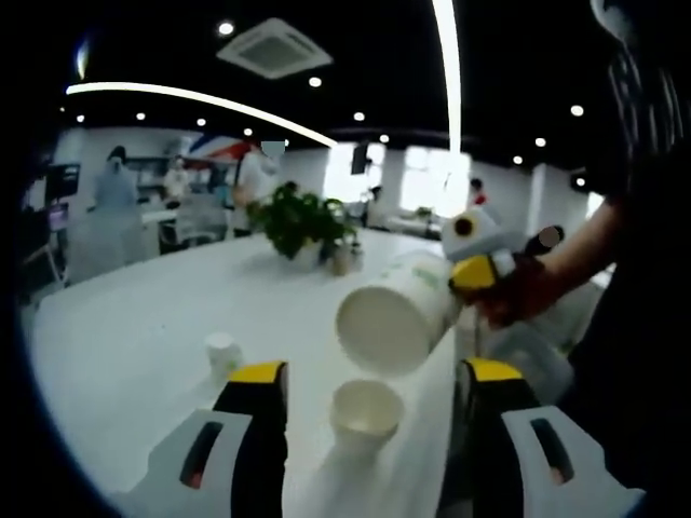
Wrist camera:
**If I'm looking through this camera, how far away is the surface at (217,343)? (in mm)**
Approximately 263 mm.

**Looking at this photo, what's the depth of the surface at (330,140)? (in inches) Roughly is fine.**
201 in.

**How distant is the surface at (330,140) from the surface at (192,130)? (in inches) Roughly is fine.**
It comes to 136 in.

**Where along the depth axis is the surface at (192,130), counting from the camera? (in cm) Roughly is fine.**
It's about 324 cm away.

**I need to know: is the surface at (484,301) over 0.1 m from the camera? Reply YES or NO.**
YES

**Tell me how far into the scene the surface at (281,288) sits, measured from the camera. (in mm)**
Roughly 663 mm.

